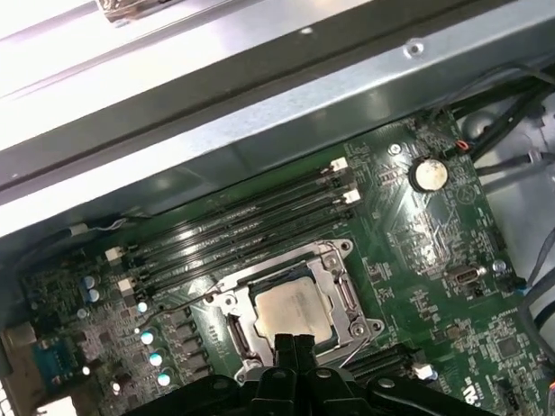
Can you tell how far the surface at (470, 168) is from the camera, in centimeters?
Close to 23.1 centimeters.
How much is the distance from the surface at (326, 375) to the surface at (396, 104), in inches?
About 5.2 inches, straight-line.
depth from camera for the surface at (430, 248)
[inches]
About 9.1 inches from the camera.
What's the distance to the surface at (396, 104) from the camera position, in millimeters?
Maybe 181 millimeters.
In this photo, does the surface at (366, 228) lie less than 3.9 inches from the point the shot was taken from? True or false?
false
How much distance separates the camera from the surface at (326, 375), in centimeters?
11.3 centimeters from the camera.
